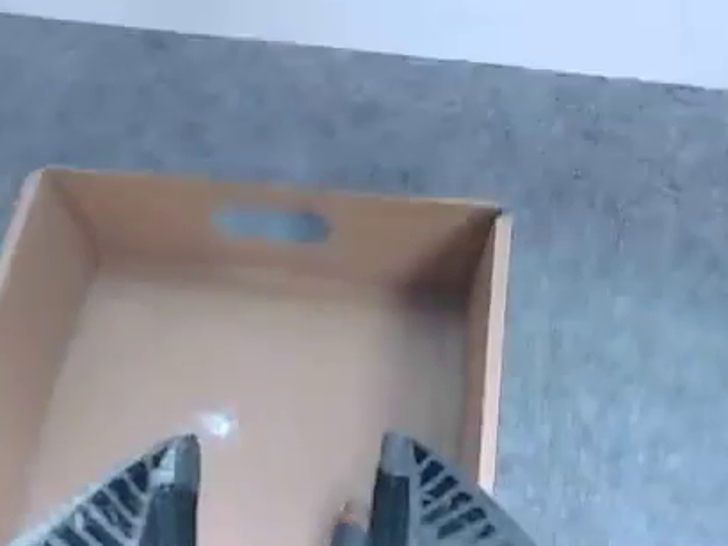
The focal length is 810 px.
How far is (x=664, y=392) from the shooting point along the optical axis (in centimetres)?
33.5

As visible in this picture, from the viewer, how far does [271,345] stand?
0.35 meters

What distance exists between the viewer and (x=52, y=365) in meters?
0.34

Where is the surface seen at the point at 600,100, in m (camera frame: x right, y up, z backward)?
(0.110, 0.081, -0.399)

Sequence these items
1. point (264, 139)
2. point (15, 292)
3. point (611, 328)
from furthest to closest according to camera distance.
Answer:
1. point (264, 139)
2. point (611, 328)
3. point (15, 292)

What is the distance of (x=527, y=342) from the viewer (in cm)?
34.7

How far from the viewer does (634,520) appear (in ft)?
1.03

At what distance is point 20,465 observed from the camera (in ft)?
1.04

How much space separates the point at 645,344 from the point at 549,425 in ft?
0.17

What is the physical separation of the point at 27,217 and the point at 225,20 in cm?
16.7

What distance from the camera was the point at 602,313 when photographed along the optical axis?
351 millimetres

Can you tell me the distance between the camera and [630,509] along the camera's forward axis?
316mm

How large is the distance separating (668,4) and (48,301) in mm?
288

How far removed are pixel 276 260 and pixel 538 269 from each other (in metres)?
0.11

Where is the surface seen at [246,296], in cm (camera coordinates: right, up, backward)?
(-5.2, -1.0, -35.9)

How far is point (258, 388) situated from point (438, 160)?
0.451 feet

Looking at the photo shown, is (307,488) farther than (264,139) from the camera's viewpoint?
No

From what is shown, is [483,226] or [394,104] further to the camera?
[394,104]

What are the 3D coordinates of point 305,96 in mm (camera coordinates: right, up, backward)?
(-30, 88, -409)

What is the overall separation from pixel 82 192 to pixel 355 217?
0.11 metres

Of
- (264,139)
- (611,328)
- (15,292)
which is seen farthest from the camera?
(264,139)

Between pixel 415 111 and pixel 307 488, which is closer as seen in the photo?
pixel 307 488

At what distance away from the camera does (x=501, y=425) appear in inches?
13.06
